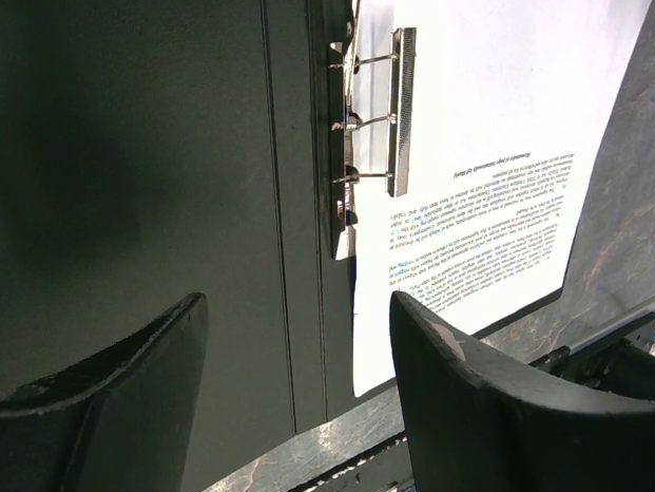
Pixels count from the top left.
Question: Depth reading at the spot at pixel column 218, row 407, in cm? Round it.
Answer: 22 cm.

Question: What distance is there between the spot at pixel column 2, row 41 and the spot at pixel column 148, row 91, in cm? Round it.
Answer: 4 cm.

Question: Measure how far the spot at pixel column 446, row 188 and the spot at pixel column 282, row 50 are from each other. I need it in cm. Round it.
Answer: 12 cm.

